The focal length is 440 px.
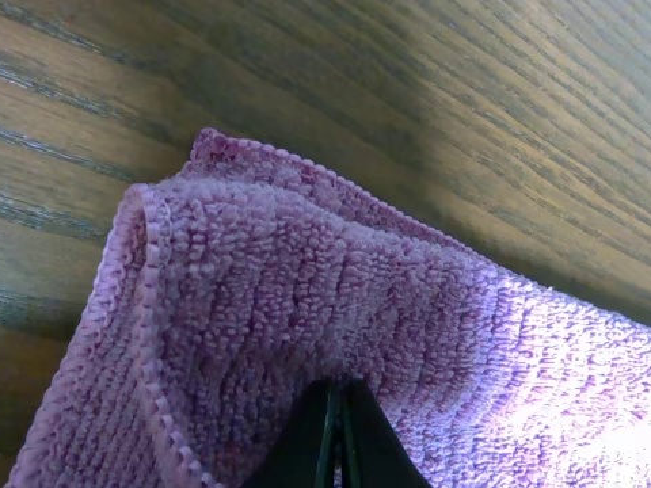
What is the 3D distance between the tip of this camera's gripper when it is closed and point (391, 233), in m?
0.039

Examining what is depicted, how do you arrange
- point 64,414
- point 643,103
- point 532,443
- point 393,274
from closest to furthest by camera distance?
1. point 64,414
2. point 393,274
3. point 532,443
4. point 643,103

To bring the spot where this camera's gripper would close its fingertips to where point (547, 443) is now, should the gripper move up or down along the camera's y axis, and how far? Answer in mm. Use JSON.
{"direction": "down", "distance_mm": 23}

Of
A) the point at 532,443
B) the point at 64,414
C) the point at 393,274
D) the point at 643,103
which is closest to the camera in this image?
the point at 64,414

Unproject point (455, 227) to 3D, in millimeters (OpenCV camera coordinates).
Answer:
(35, -5, 119)

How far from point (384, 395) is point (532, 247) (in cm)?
7.0

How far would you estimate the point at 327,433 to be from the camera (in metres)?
0.071

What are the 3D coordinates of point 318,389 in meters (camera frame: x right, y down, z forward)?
(-0.001, 0.028, 0.085)

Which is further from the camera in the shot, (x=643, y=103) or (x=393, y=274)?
(x=643, y=103)

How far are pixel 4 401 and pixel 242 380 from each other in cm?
4.0

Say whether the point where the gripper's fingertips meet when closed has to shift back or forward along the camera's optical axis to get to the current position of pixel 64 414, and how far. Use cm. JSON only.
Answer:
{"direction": "back", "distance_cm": 2.5}

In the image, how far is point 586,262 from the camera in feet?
0.480

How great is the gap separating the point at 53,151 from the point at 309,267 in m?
0.050

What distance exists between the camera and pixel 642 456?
0.473 ft

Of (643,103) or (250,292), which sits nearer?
(250,292)

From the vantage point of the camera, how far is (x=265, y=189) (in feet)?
0.279

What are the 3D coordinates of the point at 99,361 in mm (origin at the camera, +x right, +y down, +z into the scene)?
(-37, 19, 72)

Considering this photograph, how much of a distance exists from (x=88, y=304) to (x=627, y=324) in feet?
0.457

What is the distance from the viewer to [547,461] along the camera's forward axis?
125 mm

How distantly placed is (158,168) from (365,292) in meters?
0.047

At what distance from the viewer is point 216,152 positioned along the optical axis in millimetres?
84

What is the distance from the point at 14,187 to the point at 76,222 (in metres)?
0.011

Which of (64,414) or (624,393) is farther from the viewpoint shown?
(624,393)

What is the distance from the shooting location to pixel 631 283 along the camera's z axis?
159 millimetres

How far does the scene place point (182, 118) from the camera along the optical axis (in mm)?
86

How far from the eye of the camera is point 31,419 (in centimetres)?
7.7

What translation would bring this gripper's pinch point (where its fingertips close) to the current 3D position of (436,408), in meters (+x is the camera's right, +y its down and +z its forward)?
(0.025, 0.005, 0.009)
